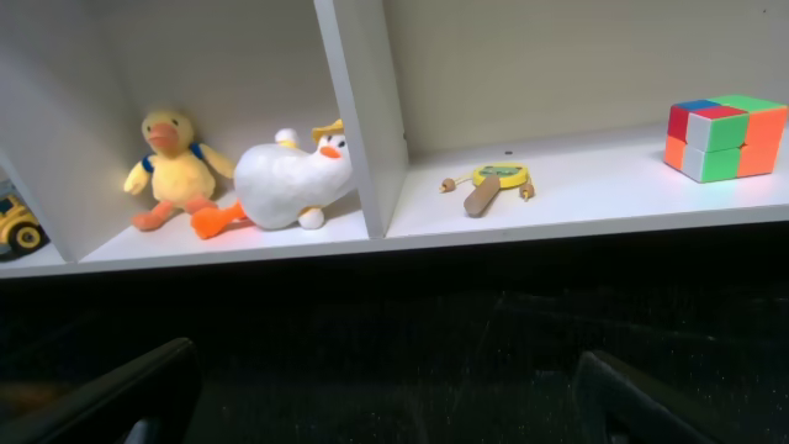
**Question:** how far should the hand go to the side and up or down to be in front of the colour cube at [727, 127]
No need to be exact.
**Answer:** Right 23 cm, up 0 cm.

